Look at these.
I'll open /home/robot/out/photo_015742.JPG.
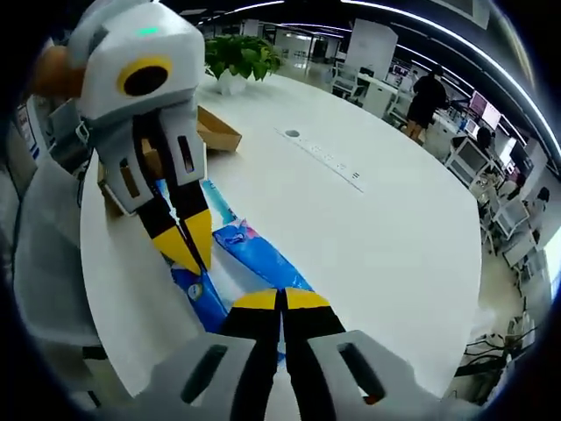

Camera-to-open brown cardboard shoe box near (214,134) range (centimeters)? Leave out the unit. 31.5
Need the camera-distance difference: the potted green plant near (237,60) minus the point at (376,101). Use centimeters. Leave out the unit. -174.6
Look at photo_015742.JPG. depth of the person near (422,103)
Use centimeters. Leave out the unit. 157.5
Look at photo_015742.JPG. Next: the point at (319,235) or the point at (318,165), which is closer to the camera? point at (319,235)
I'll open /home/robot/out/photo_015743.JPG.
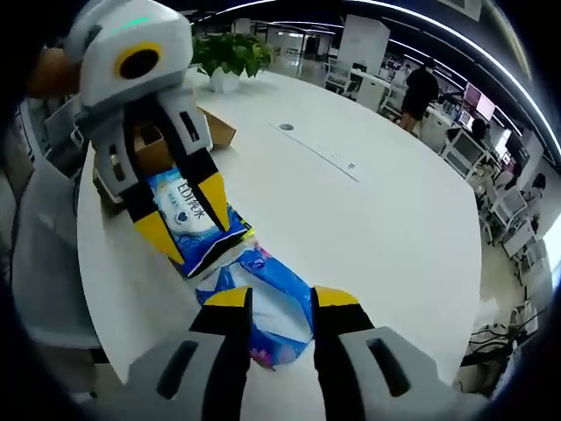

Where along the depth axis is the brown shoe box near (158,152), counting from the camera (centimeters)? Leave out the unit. 26.1
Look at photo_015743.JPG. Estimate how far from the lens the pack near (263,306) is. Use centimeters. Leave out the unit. 15.4
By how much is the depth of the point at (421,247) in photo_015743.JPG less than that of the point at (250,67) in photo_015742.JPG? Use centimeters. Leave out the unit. 29.6
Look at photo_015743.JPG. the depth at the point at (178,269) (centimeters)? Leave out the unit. 21.6
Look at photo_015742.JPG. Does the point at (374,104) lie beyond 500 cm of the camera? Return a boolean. false
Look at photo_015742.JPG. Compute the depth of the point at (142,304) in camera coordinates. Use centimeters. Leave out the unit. 17.7
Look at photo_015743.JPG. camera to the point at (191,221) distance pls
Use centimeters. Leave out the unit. 22.7
